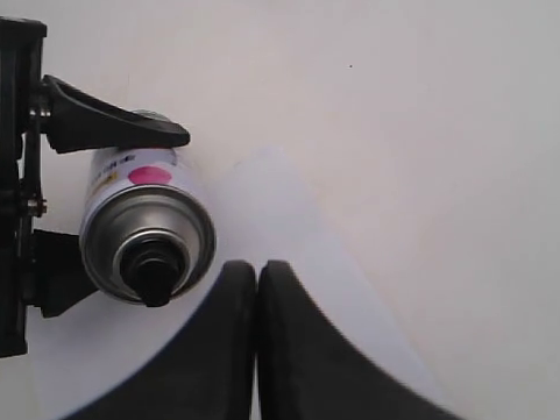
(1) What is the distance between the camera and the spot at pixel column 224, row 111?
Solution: About 0.457 m
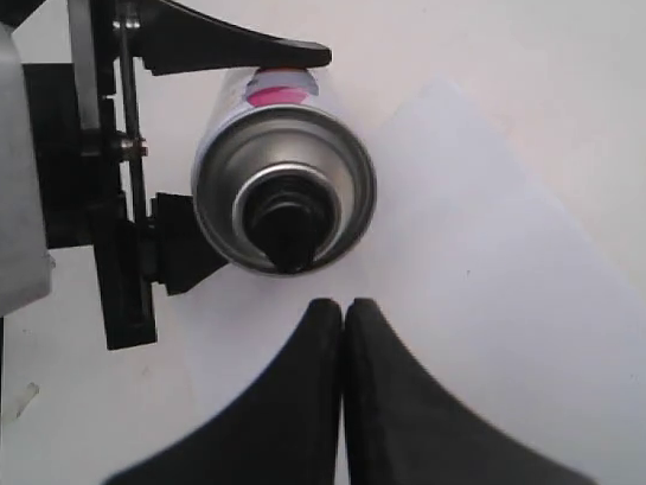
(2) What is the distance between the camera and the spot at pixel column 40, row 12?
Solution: About 0.778 m
